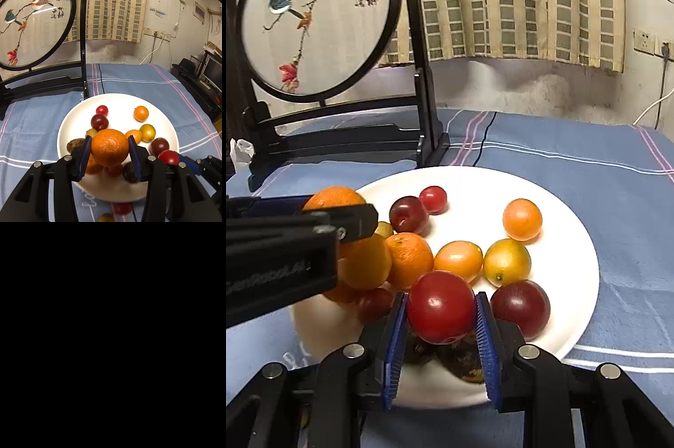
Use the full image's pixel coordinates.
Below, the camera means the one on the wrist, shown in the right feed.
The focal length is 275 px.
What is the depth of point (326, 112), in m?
0.375
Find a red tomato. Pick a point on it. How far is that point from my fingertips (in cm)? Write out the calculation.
Where the fingertips would meet: pixel (444, 305), depth ≈ 12.9 cm
Red tomato: pixel (440, 306), depth ≈ 10.4 cm
Ahead = object depth - fingertip depth = 10.4 - 12.9 = -2.5 cm
Right of the fingertips ≈ -0.2 cm
Down from the fingertips ≈ -0.7 cm
Straight-line distance = √(ahead² + right² + down²) = √((-2.5)² + (-0.2)² + (-0.7)²) = 2.6 cm
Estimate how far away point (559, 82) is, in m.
0.824
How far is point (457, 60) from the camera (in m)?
0.875
